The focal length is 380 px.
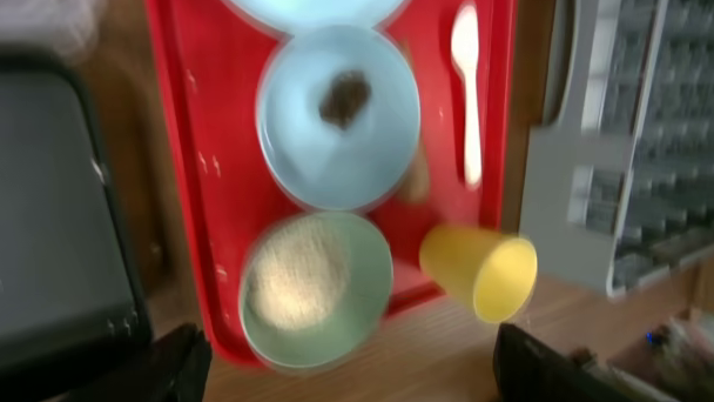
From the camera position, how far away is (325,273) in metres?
0.306

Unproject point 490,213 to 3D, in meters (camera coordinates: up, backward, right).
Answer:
(-0.013, -0.402, 0.140)

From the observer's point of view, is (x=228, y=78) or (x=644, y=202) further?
(x=644, y=202)

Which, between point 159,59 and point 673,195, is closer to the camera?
point 159,59

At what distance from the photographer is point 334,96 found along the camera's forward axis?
0.923 ft

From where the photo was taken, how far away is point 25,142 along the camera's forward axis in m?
0.206

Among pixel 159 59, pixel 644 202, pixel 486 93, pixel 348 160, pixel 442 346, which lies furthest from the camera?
pixel 644 202

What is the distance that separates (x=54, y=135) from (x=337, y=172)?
17.6 cm

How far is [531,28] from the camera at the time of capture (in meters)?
0.385

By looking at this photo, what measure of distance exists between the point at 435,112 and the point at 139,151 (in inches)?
9.38

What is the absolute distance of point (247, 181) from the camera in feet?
0.895

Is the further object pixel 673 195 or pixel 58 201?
pixel 673 195

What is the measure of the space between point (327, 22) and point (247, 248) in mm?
167

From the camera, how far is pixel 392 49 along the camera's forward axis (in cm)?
25.5

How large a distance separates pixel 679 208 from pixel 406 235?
41.3cm

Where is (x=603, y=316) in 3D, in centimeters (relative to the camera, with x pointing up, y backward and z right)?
(-18.8, -61.4, 39.9)

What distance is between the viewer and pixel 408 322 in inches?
15.38

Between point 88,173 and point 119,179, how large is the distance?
1.6cm

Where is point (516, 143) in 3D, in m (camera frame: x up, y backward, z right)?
(0.061, -0.414, 0.172)

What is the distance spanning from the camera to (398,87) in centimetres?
27.6

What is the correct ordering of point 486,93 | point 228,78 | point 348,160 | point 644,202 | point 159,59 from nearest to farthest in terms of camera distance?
point 159,59 < point 228,78 < point 348,160 < point 486,93 < point 644,202

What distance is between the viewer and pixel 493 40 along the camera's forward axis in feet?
1.170

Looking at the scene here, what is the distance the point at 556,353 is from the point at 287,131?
0.771 ft
